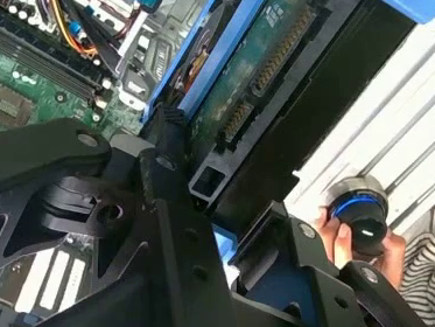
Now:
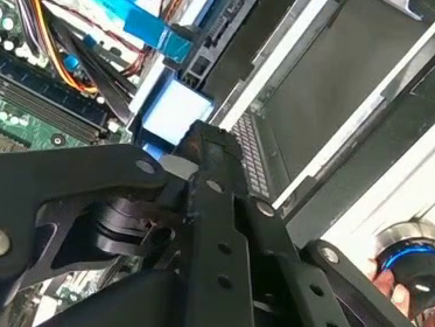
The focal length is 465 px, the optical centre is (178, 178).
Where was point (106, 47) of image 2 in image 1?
[102, 19]
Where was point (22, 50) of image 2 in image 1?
[34, 19]
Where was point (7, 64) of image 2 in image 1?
[21, 30]
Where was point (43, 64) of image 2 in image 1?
[51, 30]
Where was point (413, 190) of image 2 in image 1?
[358, 150]
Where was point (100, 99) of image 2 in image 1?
[96, 61]
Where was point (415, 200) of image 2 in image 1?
[360, 159]
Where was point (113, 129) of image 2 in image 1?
[107, 86]
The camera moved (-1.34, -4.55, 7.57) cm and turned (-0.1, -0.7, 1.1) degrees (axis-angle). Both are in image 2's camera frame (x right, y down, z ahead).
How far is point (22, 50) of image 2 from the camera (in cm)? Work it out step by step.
Same point in image 1: (34, 19)
Lens distortion: small
Corrected for the turn = (34, 19) rotated by (0.1, 0.7, -1.1) degrees = (37, 21)
Parallax in y = 21 − 50 = -29 px
Pixels from centre = 21 − 178 = -157 px
Depth = (focal length × move down − pixels from centre × move ahead) ÷ parallax = (465 × (-4.55) − (-157) × 7.57) ÷ (-29) = (-2115.75 − (-1188.49)) ÷ (-29) = -927.26 ÷ (-29) = 32.0 cm
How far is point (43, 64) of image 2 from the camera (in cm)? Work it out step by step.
Same point in image 1: (51, 30)
Lens distortion: small
Corrected for the turn = (51, 30) rotated by (0.1, 0.7, -1.1) degrees = (54, 32)
Parallax in y = 32 − 64 = -32 px
Pixels from centre = 32 − 178 = -146 px
Depth = (focal length × move down − pixels from centre × move ahead) ÷ parallax = (465 × (-4.55) − (-146) × 7.57) ÷ (-32) = (-2115.75 − (-1105.22)) ÷ (-32) = -1010.53 ÷ (-32) = 31.6 cm
